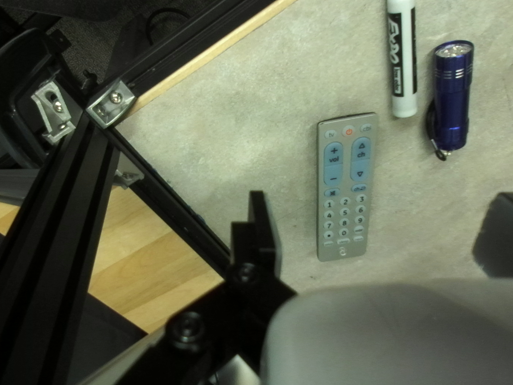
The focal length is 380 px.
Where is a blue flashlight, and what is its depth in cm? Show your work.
Location: (447, 113)
Edges: (444, 160), (453, 40)
Size in pixels = √((453 - 444)² + (160 - 40)²) = 120 px
Physical size ≈ 9.8 cm
Depth = focal length × physical size / size in pixels = 380 × 9.8 / 120 = 31.0 cm
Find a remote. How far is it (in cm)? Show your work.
Location: (346, 134)
Edges: (318, 187), (371, 187)
Size in pixels = 371 - 318 = 53 px
Physical size ≈ 4.7 cm
Depth = focal length × physical size / size in pixels = 380 × 4.7 / 53 = 33.7 cm
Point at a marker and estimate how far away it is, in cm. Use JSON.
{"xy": [406, 20], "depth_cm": 26.2}
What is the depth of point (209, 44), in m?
0.278
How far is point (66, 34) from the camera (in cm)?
110.5
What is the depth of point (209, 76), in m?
0.289
